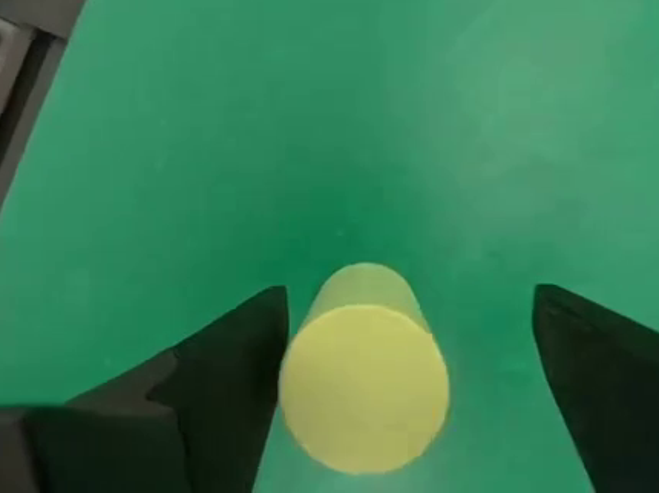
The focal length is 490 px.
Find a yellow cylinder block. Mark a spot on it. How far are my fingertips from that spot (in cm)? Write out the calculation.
Where the fingertips would meet: pixel (409, 303), depth ≈ 10.9 cm
Yellow cylinder block: pixel (362, 368), depth ≈ 8.0 cm
Ahead = object depth − fingertip depth = 8.0 − 10.9 = -2.9 cm
Right of the fingertips ≈ -1.0 cm
Down from the fingertips ≈ 0.6 cm
Straight-line distance = √(ahead² + right² + down²) = √((-2.9)² + (-1.0)² + 0.6²) = 3.1 cm
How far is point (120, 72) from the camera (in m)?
0.156
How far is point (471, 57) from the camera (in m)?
0.151
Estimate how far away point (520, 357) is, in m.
0.150
